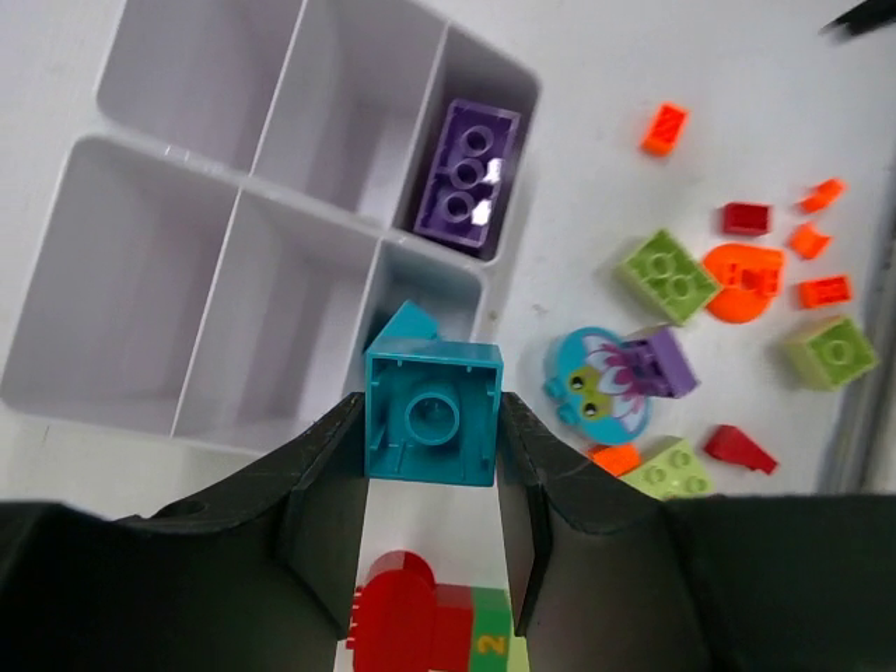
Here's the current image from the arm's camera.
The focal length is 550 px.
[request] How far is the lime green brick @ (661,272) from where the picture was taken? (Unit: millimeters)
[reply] roughly 301 mm
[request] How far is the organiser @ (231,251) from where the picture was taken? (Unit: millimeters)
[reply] roughly 199 mm
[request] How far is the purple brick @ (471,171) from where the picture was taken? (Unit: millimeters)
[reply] roughly 251 mm
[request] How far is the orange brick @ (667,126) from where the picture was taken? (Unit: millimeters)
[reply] roughly 311 mm
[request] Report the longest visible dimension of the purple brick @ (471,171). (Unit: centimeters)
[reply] roughly 6.7 cm
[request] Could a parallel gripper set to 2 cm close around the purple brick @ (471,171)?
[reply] no
